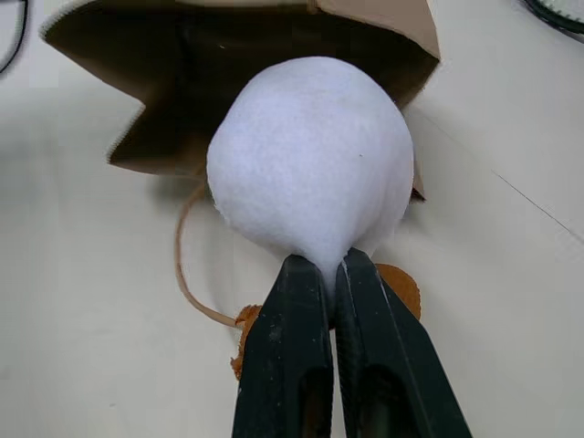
Q1. Checking: how far is the white egg plush at (311, 154) from my camera right now? A rough figure will do. Spell it out.
A1. nine centimetres

Q2. Does the white egg plush at (311, 154) measure less than 8 centimetres from side to side?
A2. yes

